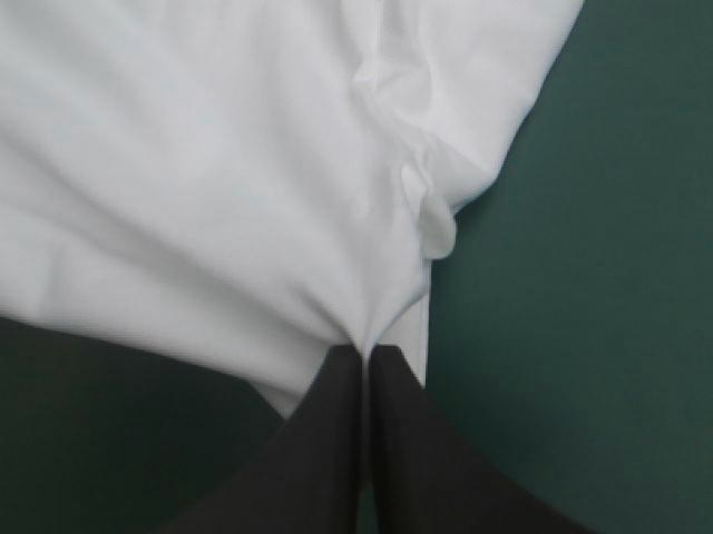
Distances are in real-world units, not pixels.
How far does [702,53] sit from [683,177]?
56 mm

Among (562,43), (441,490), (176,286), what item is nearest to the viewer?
(441,490)

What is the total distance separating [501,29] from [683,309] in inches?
5.15

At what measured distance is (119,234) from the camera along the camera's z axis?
0.188m

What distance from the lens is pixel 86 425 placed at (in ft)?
0.718

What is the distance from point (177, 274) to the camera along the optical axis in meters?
0.183

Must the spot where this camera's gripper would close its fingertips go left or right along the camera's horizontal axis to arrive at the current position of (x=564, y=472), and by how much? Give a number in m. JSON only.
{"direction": "right", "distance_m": 0.074}

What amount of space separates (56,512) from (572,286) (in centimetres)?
21.7

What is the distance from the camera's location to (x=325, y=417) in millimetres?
88

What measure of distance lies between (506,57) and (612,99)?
0.048m

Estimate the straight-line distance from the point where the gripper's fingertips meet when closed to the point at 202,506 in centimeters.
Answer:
6.1

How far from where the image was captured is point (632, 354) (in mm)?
206

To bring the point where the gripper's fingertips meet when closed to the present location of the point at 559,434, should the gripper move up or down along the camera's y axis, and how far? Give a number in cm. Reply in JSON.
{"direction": "down", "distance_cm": 3.9}

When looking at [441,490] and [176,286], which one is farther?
[176,286]

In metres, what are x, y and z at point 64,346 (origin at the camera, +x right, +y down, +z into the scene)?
(-0.118, 0.043, 0.225)

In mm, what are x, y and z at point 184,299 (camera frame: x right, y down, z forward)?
(-56, 19, 181)

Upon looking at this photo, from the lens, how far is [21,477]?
0.217 m

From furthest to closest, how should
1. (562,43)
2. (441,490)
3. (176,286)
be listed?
(562,43) > (176,286) > (441,490)

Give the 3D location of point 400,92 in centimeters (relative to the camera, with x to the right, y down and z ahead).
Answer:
(1.8, -5.8, 21.4)

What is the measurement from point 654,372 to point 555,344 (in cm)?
3.5

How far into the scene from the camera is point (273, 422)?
0.211 metres

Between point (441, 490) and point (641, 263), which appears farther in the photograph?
point (641, 263)

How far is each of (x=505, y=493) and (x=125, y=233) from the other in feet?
0.518

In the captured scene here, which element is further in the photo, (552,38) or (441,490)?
(552,38)

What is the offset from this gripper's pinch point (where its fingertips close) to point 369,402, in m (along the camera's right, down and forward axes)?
(0.001, 0.000, -0.013)

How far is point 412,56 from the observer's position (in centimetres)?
22.1

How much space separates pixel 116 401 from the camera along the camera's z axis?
22.0cm
